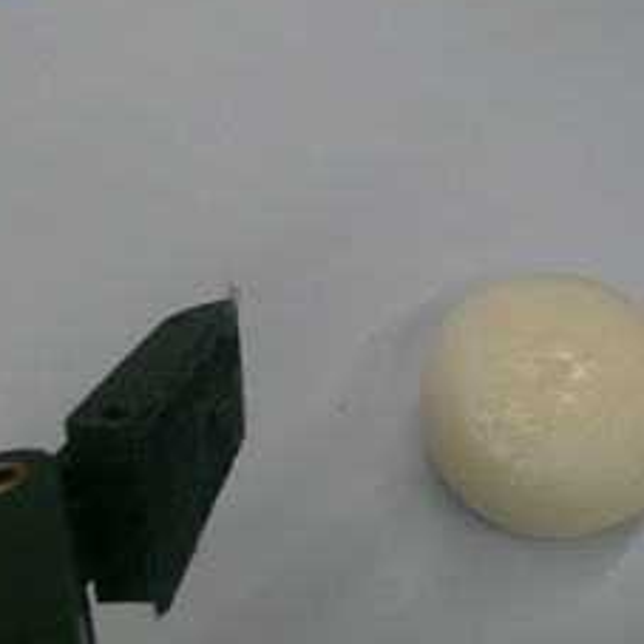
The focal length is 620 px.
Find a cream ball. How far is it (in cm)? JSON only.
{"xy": [546, 449], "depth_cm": 13.7}
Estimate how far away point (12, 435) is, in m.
0.171
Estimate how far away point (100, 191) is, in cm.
22.7
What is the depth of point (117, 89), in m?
0.263
